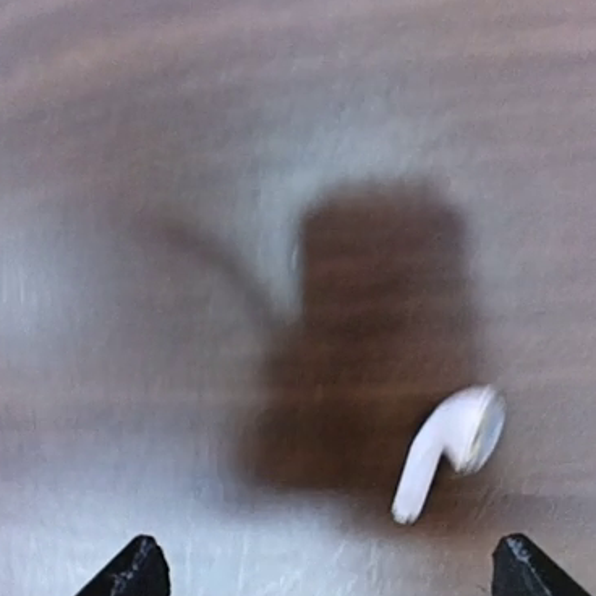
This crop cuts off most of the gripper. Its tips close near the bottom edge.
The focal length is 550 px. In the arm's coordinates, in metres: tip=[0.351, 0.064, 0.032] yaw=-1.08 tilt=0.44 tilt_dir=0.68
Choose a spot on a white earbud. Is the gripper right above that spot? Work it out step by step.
White earbud: pixel (462, 429)
Going straight down, the gripper lands at: (339, 516)
Gap right in the picture ≈ 0.028 m
Gap up in the picture ≈ 0.020 m
Picture right, in the arm's axes = (cos(yaw), sin(yaw)) = (cos(-1.08), sin(-1.08)) = (0.471, -0.882)
Picture up, in the arm's axes = (-sin(yaw), cos(yaw)) = (0.882, 0.471)
Move = gap right × picture right + gap up × picture up = 0.028 × (0.471, -0.882) + 0.020 × (0.882, 0.471) = (0.031, -0.015) m
Goal = tip + move = (0.351, 0.064) + (0.031, -0.015) = (0.382, 0.049) m
Distance to move = √(0.031² + (-0.015)²) = 0.034 m
Lined up (within 0.02 m)? 0.034 ≥ 0.02, so no
